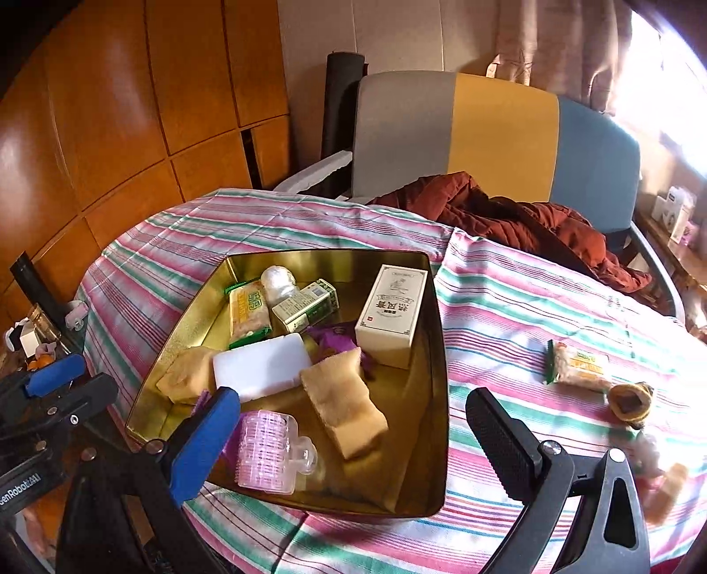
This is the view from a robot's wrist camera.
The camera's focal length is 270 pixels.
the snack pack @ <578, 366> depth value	22.3 cm
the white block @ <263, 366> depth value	24.7 cm
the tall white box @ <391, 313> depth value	25.0 cm
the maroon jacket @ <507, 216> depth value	49.7 cm
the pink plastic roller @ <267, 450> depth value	17.7 cm
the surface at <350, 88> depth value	86.8 cm
